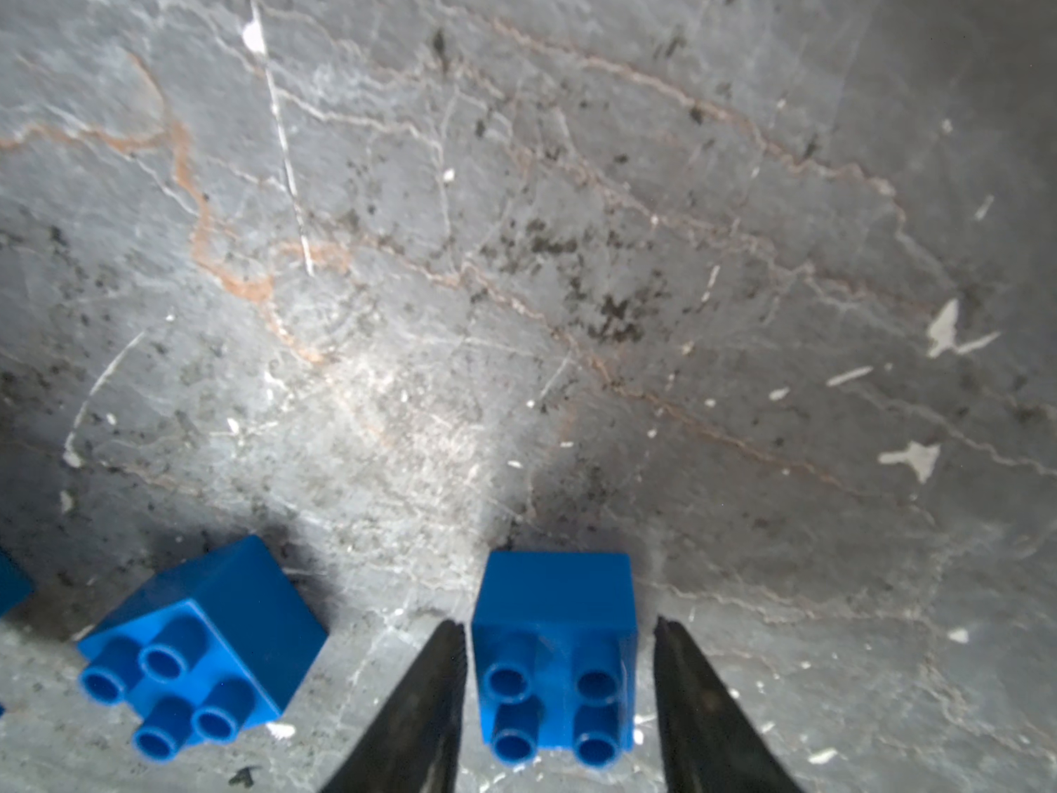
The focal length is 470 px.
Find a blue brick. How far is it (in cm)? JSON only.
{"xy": [555, 612], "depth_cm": 8.9}
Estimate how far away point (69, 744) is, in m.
0.136
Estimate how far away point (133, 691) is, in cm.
9.9
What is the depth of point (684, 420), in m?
0.094
